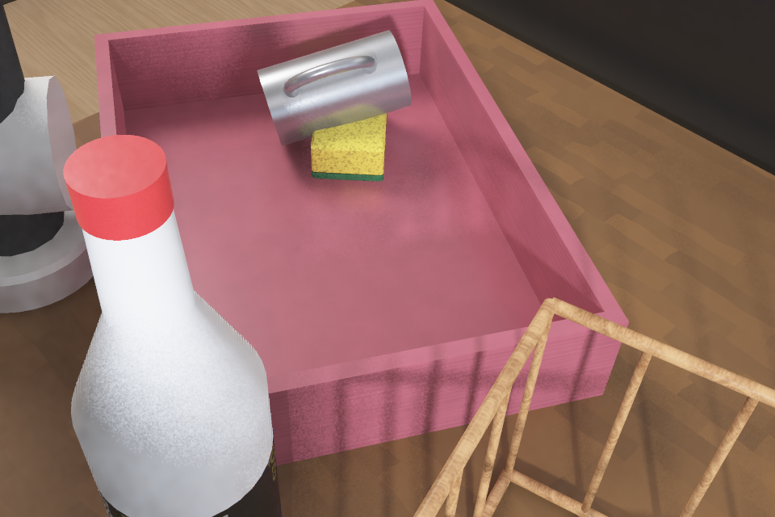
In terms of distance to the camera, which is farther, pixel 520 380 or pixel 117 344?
pixel 520 380

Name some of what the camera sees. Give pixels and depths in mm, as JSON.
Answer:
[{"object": "mug", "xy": [337, 94], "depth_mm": 689}]

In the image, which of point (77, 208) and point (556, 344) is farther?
point (556, 344)

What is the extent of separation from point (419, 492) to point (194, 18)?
1.81 metres

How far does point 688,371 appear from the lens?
591mm

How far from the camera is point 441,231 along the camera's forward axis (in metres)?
0.68

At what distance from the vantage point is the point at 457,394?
0.53m

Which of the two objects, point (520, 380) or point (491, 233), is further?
point (491, 233)

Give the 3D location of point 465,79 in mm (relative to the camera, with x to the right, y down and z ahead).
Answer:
(64, -147, 704)

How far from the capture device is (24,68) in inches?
75.91

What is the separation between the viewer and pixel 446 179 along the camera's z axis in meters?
0.72

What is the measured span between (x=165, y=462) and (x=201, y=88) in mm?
527

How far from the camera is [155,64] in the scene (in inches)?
29.50

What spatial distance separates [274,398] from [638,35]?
545mm

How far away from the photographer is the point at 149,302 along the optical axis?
28.1 cm

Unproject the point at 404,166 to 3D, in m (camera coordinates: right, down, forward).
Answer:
(0.015, -0.078, 0.731)

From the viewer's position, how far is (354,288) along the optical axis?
0.63 meters

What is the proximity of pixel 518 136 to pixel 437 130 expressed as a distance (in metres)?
0.07
